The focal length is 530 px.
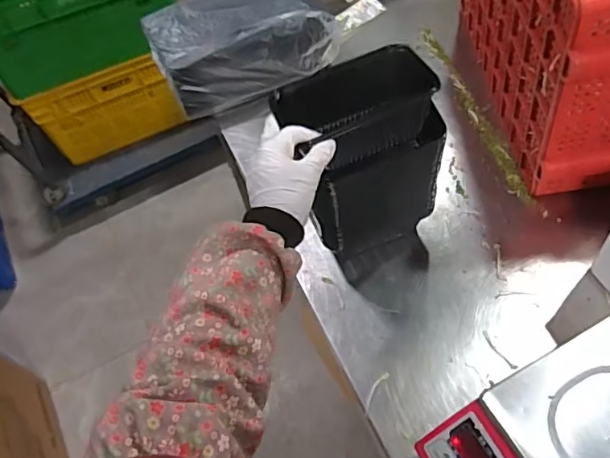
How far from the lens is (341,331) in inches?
30.70

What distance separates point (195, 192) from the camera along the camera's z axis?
2166mm

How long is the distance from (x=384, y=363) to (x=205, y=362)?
15.31 inches

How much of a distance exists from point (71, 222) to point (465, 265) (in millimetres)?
1687

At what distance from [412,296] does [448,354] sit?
109 mm

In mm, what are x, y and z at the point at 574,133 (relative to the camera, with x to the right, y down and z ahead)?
(391, -137, 738)

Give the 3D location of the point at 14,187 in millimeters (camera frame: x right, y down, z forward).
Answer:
(-1068, -141, 2158)

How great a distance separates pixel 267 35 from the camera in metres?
0.999

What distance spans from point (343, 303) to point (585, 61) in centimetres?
45.9

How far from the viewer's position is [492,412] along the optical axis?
582 millimetres

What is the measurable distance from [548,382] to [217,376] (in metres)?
0.406

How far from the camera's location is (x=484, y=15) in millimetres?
996

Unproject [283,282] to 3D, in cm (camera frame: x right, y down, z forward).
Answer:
(-1.8, 5.4, 52.0)

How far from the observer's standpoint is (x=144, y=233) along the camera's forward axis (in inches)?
77.54

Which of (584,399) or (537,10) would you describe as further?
(537,10)

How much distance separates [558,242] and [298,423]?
983 millimetres

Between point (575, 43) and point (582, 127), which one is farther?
point (582, 127)

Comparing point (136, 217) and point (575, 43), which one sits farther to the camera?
point (136, 217)

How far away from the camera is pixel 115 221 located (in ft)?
6.466

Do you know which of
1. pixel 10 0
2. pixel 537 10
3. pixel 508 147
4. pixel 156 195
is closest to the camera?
pixel 537 10

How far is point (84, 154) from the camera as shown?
2.000m

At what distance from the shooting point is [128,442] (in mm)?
366

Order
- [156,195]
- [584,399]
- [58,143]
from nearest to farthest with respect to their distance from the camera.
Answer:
[584,399] → [58,143] → [156,195]
